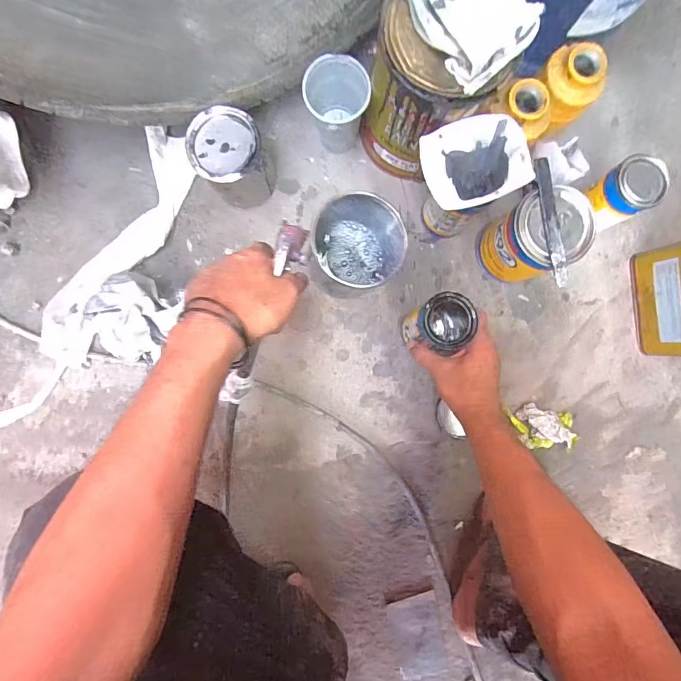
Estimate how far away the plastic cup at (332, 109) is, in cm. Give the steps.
Endpoints: (336, 54), (336, 152)
Real size ≈ 13.8 cm
Size in the image = 152 - 54 = 98 px
Focal length ≈ 420 px
Depth = focal length * real size / size in the image = 420 * 13.8 / 98 = 59.1 cm
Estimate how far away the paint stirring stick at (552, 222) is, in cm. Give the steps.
Endpoints: (539, 157), (562, 287)
Real size ≈ 16.7 cm
Size in the image = sqrt((562 - 539)^2 + (287 - 157)^2) = 132 px
Depth = focal length * real size / size in the image = 420 * 16.7 / 132 = 53.1 cm
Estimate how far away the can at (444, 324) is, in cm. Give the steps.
Endpoints: (402, 324), (478, 324)
Real size ≈ 10.3 cm
Size in the image = 478 - 402 = 76 px
Depth = focal length * real size / size in the image = 420 * 10.3 / 76 = 56.9 cm
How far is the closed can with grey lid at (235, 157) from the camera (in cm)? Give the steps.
Endpoints: (206, 109), (255, 207)
Real size ≈ 15.6 cm
Size in the image = sqrt((255 - 206)^2 + (207 - 109)^2) = 110 px
Depth = focal length * real size / size in the image = 420 * 15.6 / 110 = 59.6 cm
